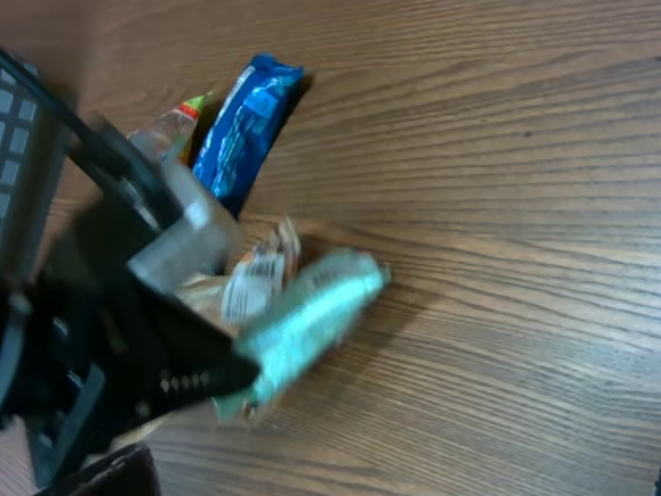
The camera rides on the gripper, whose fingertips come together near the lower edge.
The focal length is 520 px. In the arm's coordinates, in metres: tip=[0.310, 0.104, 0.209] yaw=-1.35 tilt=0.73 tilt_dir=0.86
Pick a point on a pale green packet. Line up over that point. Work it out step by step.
Pale green packet: at (310, 312)
Where the gripper would land: (589, 395)
Offset right in the picture ≈ -0.132 m
Offset up in the picture ≈ 0.045 m
Picture right, in the arm's axes = (cos(yaw), sin(yaw)) = (cos(-1.35), sin(-1.35)) = (0.219, -0.976)
Picture up, in the arm's axes = (-sin(yaw), cos(yaw)) = (0.976, 0.219)
Move = offset right × picture right + offset up × picture up = -0.132 × (0.219, -0.976) + 0.045 × (0.976, 0.219) = (0.015, 0.139) m
Goal = tip + move = (0.310, 0.104) + (0.015, 0.139) = (0.325, 0.243) m
Length of the move = √(0.015² + 0.139²) = 0.140 m
Already lined up (within 0.02 m)? 0.140 ≥ 0.02, so no
